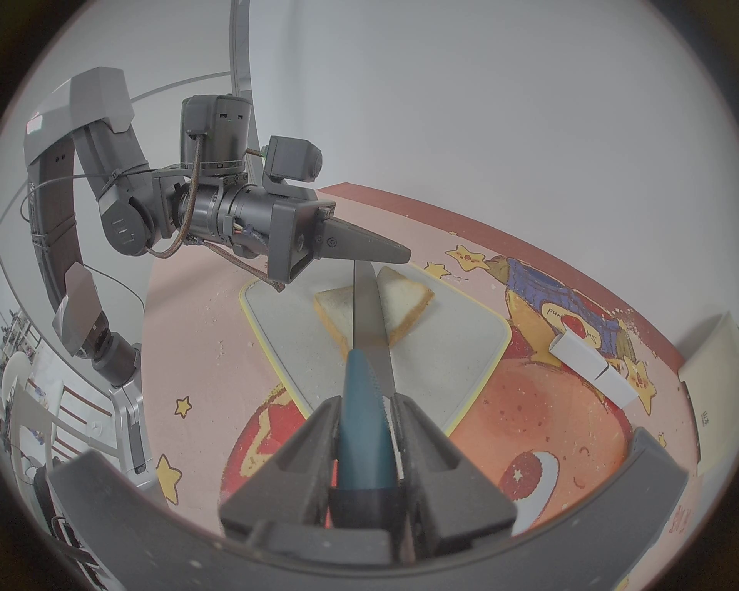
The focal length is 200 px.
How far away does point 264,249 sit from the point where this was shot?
12.9 cm
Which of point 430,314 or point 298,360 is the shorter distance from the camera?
point 298,360
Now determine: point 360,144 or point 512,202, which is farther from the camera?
point 360,144
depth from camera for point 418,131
35.8 cm
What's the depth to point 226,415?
11.9 cm
